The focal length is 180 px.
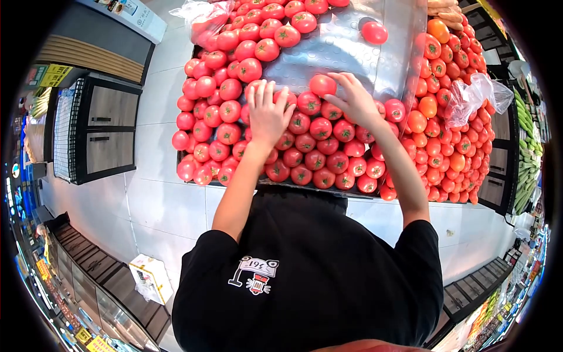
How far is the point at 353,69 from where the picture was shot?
396mm

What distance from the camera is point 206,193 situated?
151.1 centimetres

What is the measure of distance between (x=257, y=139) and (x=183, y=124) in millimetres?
300

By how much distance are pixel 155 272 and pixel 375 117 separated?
7.686ft

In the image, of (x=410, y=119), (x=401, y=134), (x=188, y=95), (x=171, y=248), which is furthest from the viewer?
(x=171, y=248)

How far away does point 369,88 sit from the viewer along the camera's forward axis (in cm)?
43.1

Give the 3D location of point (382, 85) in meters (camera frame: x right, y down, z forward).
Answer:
(0.300, -0.291, 0.410)

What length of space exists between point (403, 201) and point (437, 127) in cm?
27.5

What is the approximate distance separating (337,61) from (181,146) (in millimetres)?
549

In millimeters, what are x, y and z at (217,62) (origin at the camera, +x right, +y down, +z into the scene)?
(-187, -359, 421)

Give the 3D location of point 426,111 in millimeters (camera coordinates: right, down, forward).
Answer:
(422, -209, 362)

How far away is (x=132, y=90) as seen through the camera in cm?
118.5

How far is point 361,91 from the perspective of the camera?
0.355m

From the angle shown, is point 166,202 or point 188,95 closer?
point 188,95

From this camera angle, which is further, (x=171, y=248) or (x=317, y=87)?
(x=171, y=248)

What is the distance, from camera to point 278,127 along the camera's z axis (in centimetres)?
42.2

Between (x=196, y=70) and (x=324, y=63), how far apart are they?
1.277 ft

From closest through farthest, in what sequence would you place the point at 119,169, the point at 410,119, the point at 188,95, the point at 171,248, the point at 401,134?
the point at 410,119, the point at 401,134, the point at 188,95, the point at 119,169, the point at 171,248

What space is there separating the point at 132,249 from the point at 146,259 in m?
0.370

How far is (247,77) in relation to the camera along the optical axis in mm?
410

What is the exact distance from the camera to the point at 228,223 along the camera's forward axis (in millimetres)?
421

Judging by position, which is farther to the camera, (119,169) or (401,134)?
(119,169)

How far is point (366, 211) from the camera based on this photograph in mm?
1552
